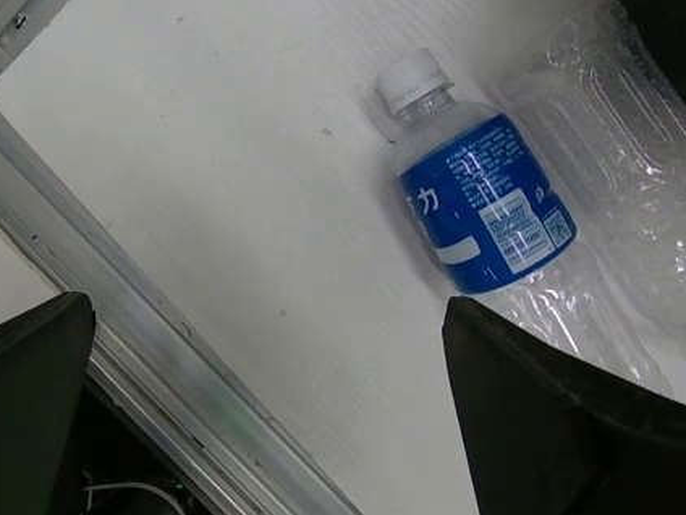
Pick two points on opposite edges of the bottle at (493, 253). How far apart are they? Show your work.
Actual size ≈ 6.2 cm
Endpoints: (452, 279), (566, 208)
Size in the image = √((566 − 452)² + (279 − 208)²) = 134 px
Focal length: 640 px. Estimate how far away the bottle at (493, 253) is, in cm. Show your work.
Depth = focal length × actual size ÷ size in the image = 640 × 6.2 ÷ 134 = 29.6 cm
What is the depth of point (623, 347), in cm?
30.7
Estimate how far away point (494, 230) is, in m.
0.285
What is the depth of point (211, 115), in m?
0.355
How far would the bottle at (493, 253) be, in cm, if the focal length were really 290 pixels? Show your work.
Depth = focal length × actual size ÷ size in the image = 290 × 6.2 ÷ 134 = 13.4 cm
